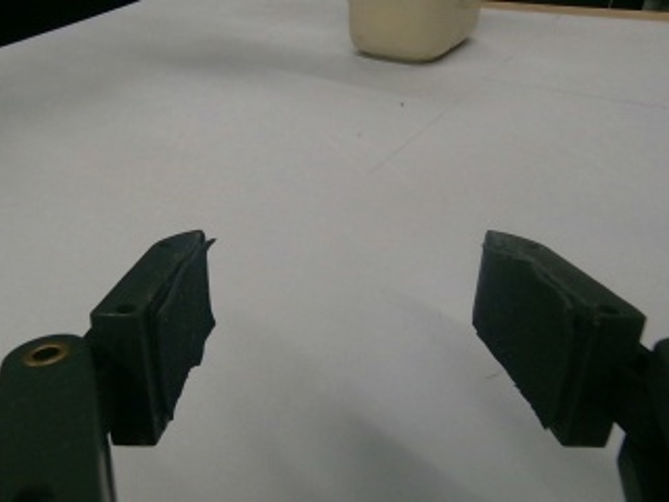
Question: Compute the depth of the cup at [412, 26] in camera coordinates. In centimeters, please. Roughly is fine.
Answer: 31

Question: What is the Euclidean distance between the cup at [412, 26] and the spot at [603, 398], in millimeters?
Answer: 295

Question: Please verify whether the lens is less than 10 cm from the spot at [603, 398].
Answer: yes

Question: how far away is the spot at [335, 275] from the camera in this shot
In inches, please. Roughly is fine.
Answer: 7

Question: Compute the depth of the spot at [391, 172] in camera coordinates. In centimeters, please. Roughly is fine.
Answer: 23

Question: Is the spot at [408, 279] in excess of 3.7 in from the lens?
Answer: yes

